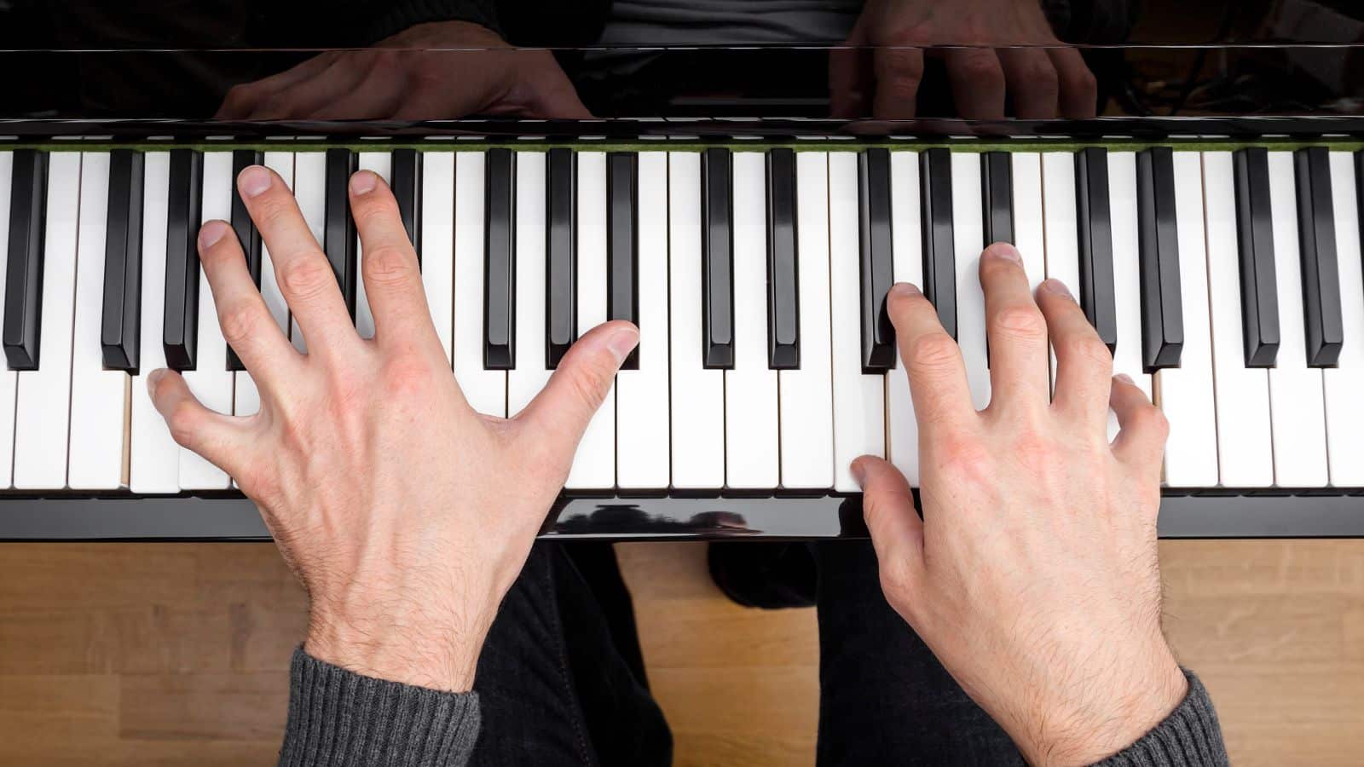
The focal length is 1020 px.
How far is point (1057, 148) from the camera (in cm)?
44.2
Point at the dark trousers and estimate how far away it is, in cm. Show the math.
Location: (614, 710)
Edge pixels: (479, 665), (1002, 730)
Size in the image = √((1002 - 479)² + (730 - 665)²) = 527 px
True size ≈ 29.6 cm
Depth = focal length × true size / size in the image = 1020 × 29.6 / 527 = 57.3 cm
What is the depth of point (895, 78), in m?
0.400
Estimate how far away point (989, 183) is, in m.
0.441
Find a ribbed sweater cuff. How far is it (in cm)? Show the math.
Location: (1179, 735)
Edge pixels: (1098, 766), (1216, 715)
Size in the image = √((1216 - 1098)² + (766 - 715)²) = 129 px
True size ≈ 5.0 cm
Depth = focal length × true size / size in the image = 1020 × 5.0 / 129 = 39.5 cm
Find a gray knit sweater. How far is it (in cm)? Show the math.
Location: (450, 723)
Edge pixels: (293, 717), (1221, 737)
Size in the image = √((1221 - 293)² + (737 - 717)²) = 928 px
True size ≈ 36.5 cm
Depth = focal length × true size / size in the image = 1020 × 36.5 / 928 = 40.1 cm
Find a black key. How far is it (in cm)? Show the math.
Location: (875, 258)
Edge pixels: (872, 149), (877, 370)
Size in the image = √((877 - 872)² + (370 - 149)²) = 221 px
True size ≈ 9.4 cm
Depth = focal length × true size / size in the image = 1020 × 9.4 / 221 = 43.4 cm
